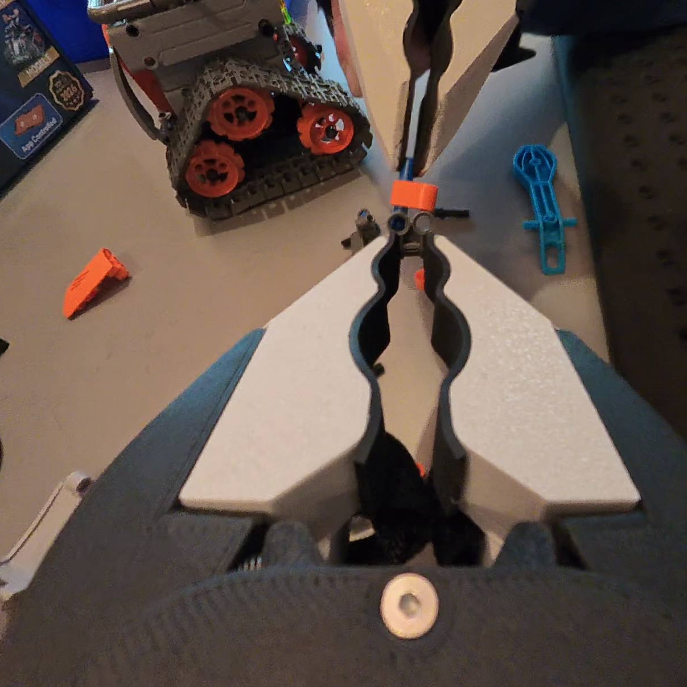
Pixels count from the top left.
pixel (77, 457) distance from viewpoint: 24.2cm.
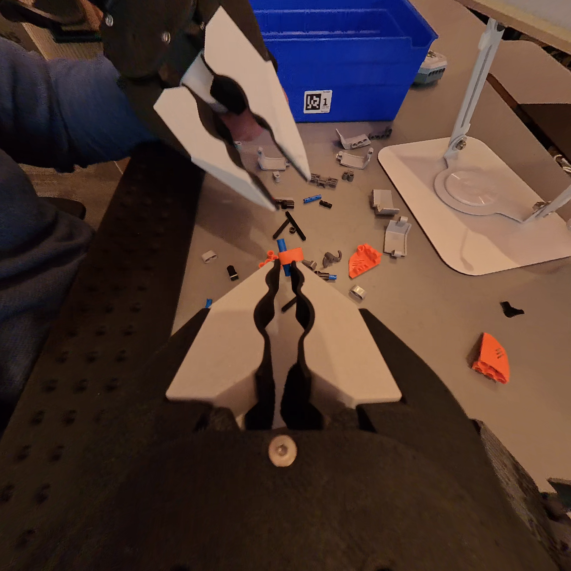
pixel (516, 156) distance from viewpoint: 34.8cm.
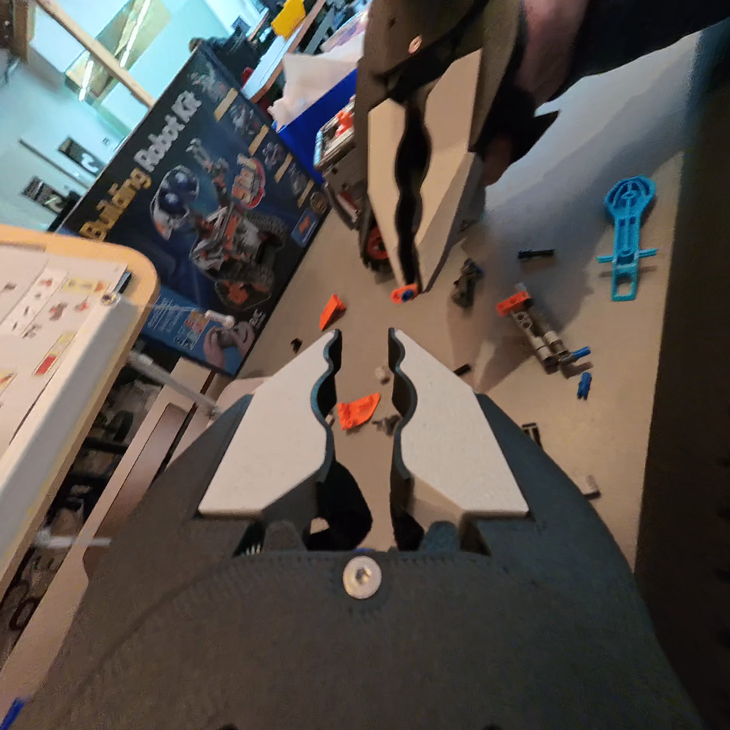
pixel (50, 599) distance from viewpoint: 47.0cm.
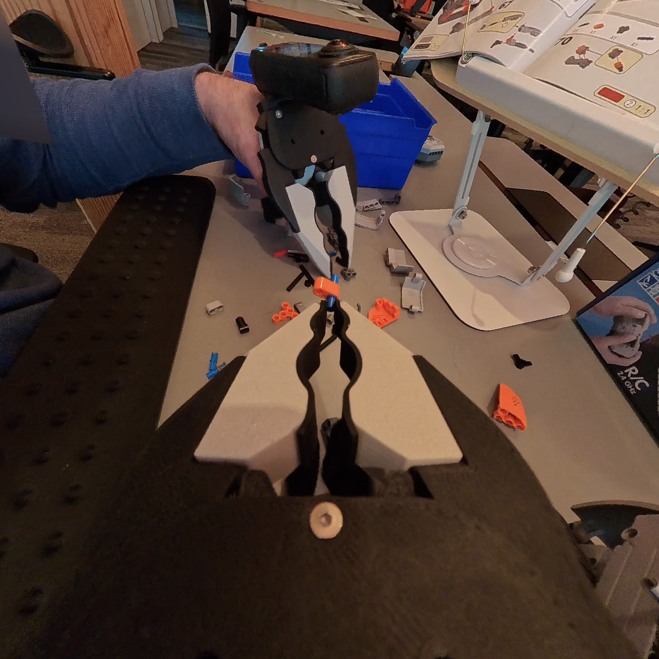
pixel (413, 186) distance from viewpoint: 48.3cm.
